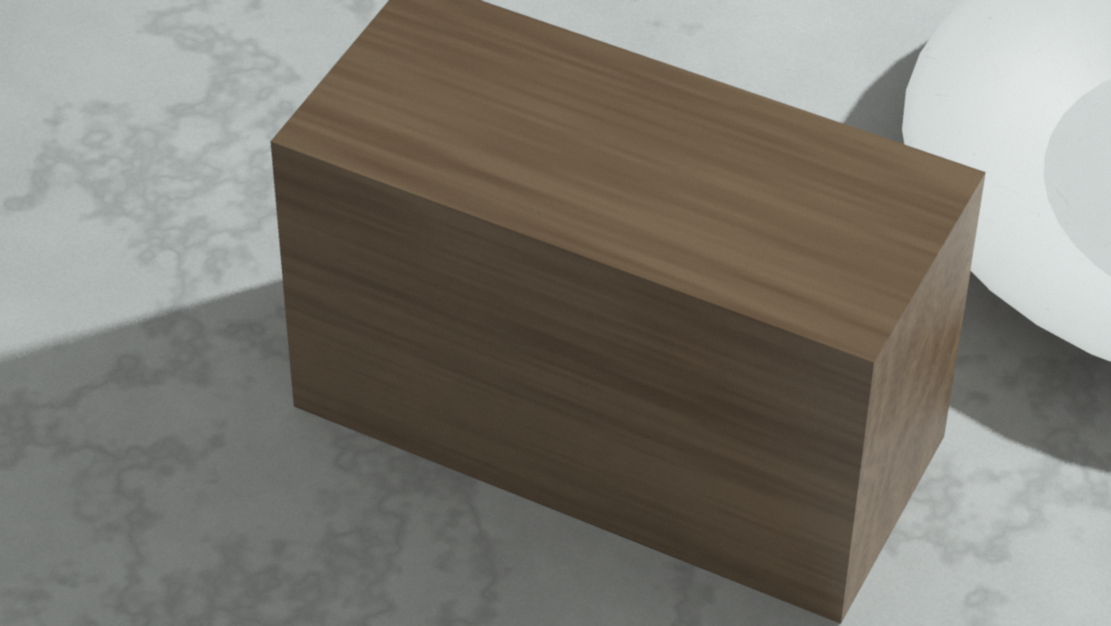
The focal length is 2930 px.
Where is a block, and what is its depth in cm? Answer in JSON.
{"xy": [624, 291], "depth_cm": 59.7}
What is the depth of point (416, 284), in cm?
62.8
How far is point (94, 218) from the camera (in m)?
0.722
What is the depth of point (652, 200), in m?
0.607
